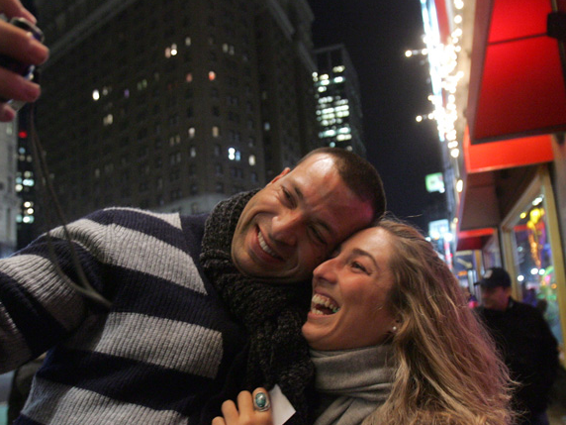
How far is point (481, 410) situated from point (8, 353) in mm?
1574

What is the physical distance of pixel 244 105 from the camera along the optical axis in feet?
204

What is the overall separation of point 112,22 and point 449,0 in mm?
75440

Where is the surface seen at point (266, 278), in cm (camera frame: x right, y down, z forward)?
(-7, 29, 188)

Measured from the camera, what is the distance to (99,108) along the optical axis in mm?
68828

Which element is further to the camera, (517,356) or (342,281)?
(517,356)

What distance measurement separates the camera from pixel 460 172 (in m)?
9.28

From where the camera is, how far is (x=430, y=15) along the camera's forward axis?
11.9 metres

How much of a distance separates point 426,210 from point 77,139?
53.7 meters

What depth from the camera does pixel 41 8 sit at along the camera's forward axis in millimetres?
79530

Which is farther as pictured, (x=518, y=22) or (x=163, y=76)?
(x=163, y=76)

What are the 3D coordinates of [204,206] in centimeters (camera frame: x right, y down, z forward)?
(-940, -60, 5325)

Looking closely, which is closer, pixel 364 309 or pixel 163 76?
pixel 364 309

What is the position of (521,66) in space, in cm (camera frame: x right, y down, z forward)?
(245, -148, 470)

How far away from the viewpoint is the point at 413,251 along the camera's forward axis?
6.09 ft

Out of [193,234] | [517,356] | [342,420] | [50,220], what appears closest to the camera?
[50,220]

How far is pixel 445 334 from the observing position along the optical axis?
1716mm

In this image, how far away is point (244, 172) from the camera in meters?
59.8

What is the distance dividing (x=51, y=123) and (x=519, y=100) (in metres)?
82.7

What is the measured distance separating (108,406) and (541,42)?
16.6 ft

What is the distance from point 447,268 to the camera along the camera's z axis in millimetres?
1947

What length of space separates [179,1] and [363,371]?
69.4 meters

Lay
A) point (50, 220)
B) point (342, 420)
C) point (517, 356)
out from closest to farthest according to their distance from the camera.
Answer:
point (50, 220) < point (342, 420) < point (517, 356)
